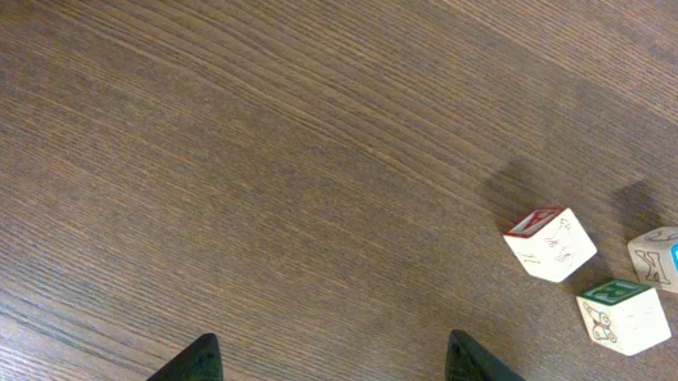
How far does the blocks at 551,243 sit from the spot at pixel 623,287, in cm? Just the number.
6.4
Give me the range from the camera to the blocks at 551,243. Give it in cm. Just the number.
22.7
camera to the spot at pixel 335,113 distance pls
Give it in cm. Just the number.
24.8
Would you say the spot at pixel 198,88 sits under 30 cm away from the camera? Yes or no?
yes
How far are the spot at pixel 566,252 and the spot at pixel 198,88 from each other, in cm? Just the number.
22.5
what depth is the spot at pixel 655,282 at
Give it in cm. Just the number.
25.2
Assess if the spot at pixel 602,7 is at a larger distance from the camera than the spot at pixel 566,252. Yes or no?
yes
